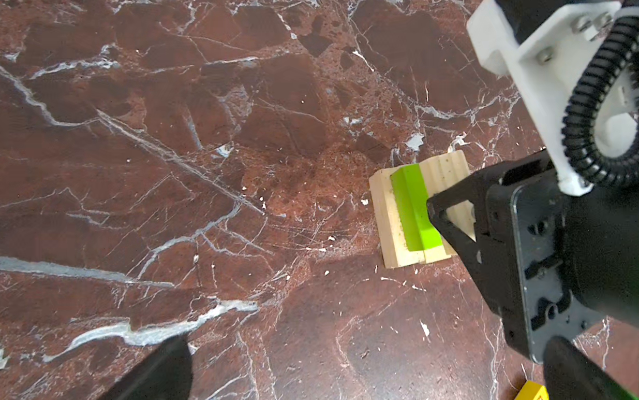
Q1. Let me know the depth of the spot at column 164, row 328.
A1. 0.270 meters

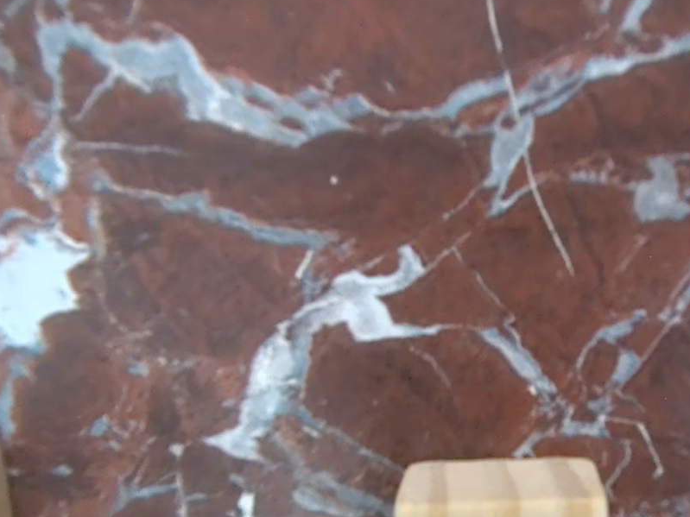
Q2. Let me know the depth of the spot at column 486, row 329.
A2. 0.087 meters

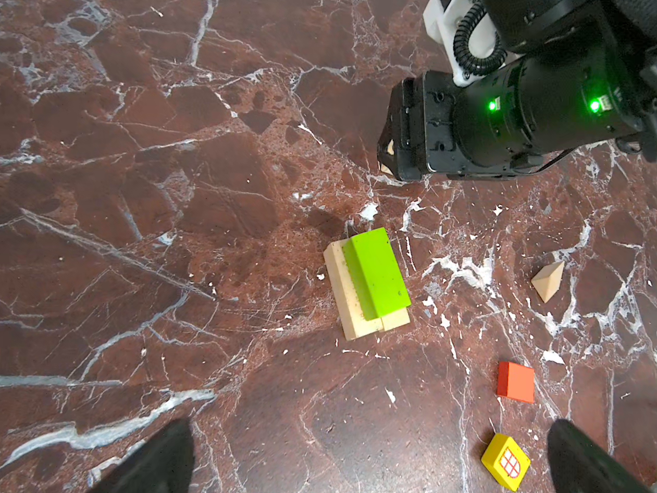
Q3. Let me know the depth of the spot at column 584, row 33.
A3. 0.145 meters

